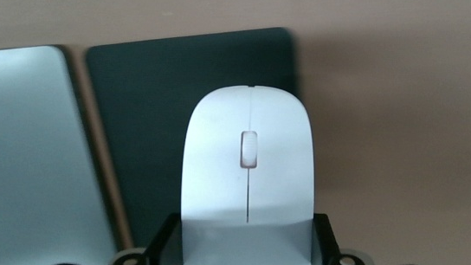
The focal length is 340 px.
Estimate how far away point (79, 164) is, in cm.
27.2
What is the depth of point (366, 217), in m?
0.277
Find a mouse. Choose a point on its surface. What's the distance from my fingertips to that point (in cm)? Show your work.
Where the fingertips would meet: pixel (247, 230), depth ≈ 16.4 cm
Mouse: pixel (247, 177), depth ≈ 14.0 cm
Ahead = object depth − fingertip depth = 14.0 − 16.4 = -2.4 cm
Right of the fingertips ≈ 0.1 cm
Down from the fingertips ≈ -3.1 cm
Distance = √(ahead² + right² + down²) = √((-2.4)² + 0.1² + (-3.1)²) = 3.9 cm
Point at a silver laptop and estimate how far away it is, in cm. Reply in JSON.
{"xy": [47, 211], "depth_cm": 29.0}
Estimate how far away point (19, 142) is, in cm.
27.1
